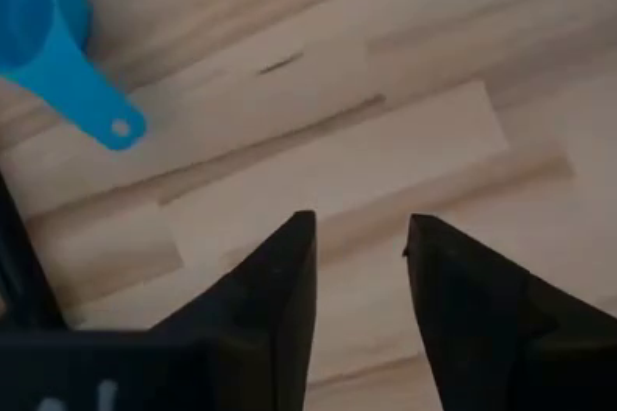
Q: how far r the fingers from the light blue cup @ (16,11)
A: 0.298 metres.
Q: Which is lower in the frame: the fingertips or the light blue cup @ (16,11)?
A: The fingertips.
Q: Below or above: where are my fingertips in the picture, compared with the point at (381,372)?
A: Above.
